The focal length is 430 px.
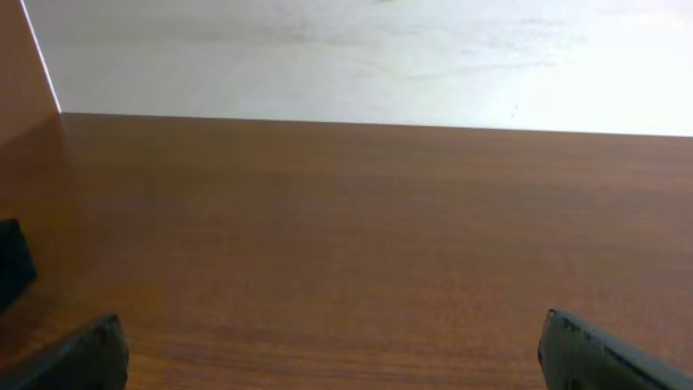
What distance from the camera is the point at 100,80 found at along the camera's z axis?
629 millimetres

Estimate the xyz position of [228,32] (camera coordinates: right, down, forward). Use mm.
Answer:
(-160, -220, 572)

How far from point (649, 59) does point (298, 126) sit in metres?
0.46

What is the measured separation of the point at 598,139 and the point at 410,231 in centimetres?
34.1

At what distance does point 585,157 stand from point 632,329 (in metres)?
0.28

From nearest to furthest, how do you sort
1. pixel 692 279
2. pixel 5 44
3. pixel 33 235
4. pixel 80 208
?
1. pixel 692 279
2. pixel 33 235
3. pixel 80 208
4. pixel 5 44

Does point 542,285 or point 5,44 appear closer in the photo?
point 542,285

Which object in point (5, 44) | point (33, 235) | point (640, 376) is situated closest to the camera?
point (640, 376)

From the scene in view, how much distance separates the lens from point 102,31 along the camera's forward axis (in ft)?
1.93

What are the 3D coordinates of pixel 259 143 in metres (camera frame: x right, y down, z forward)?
(-0.117, -0.068, 0.569)

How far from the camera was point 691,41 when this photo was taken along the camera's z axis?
520 millimetres

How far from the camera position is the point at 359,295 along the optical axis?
340 millimetres

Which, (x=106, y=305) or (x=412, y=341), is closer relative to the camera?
(x=412, y=341)

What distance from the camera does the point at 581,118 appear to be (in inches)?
23.08

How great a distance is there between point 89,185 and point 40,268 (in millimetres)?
142

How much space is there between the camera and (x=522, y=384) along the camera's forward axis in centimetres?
27.6

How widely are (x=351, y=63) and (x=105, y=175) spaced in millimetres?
340

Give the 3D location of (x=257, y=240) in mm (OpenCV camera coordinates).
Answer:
(-82, 42, 397)

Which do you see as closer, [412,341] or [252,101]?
[412,341]

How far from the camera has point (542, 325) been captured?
0.32 m

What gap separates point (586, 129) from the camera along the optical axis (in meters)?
0.59

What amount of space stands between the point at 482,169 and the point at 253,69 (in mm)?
337

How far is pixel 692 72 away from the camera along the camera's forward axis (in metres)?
0.54
